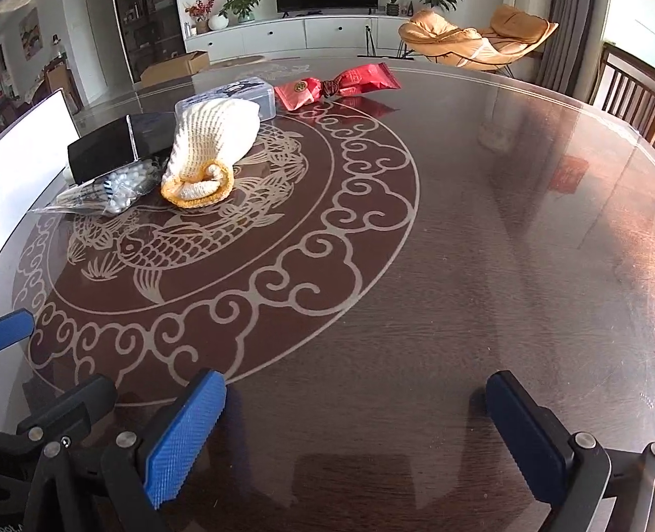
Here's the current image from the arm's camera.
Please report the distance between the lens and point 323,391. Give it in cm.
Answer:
around 11.3 cm
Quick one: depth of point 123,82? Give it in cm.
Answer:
around 284.5 cm
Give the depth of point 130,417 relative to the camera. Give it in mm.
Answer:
around 107 mm
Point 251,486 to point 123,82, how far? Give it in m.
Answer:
around 4.545 m
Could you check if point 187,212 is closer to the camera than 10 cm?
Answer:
no
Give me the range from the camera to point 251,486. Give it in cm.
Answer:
around 9.0 cm
